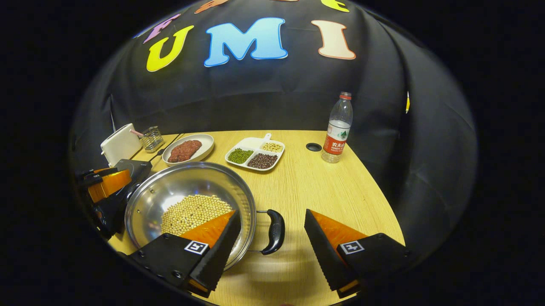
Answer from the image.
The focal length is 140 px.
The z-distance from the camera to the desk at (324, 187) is 30.2 cm.
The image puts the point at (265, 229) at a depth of 21.5 cm.
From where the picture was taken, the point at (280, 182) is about 32.3 cm away.
